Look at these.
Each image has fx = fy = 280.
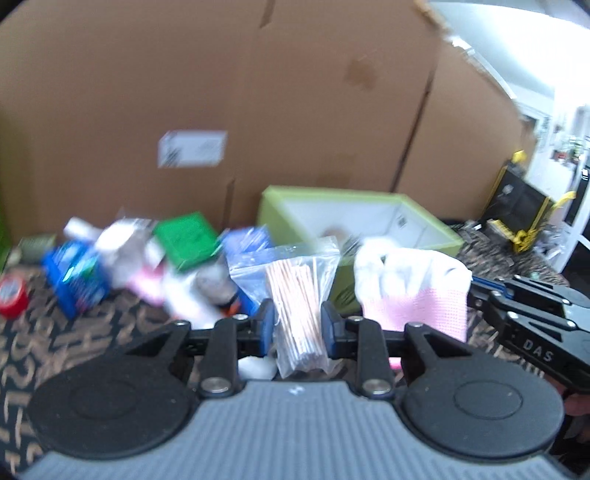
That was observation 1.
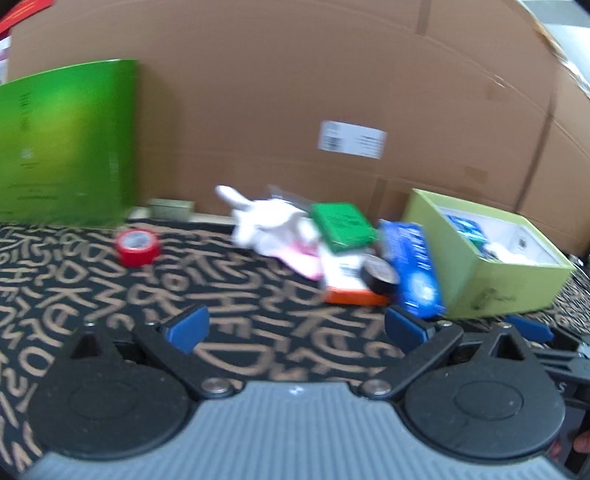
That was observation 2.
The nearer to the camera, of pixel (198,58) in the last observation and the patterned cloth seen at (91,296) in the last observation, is the patterned cloth seen at (91,296) in the last observation.
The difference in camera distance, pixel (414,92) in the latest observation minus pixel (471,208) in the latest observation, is -7 centimetres.
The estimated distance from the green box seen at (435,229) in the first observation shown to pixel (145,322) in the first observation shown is 45 centimetres.
